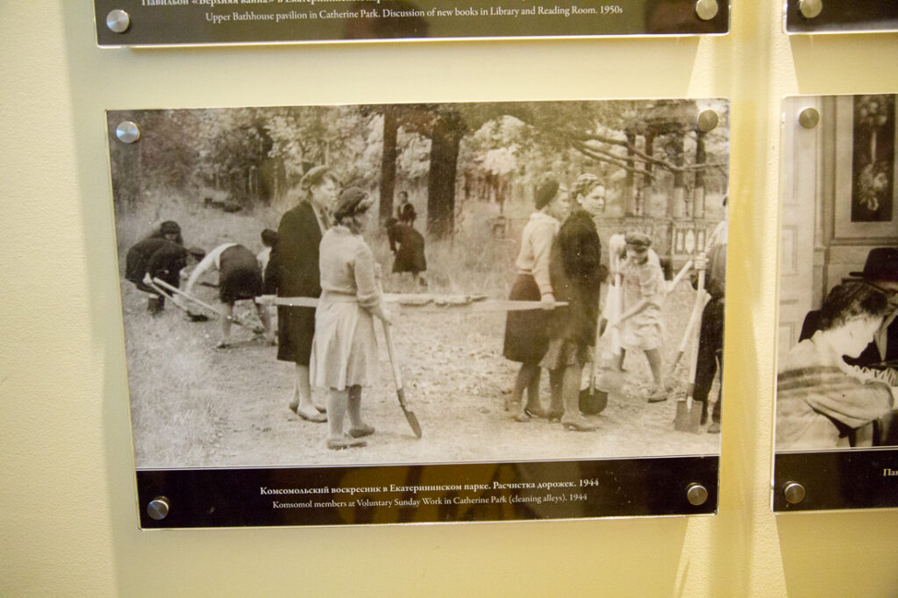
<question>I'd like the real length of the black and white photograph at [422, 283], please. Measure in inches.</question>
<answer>16.1 in</answer>
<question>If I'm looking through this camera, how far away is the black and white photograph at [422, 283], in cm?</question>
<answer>46.9 cm</answer>
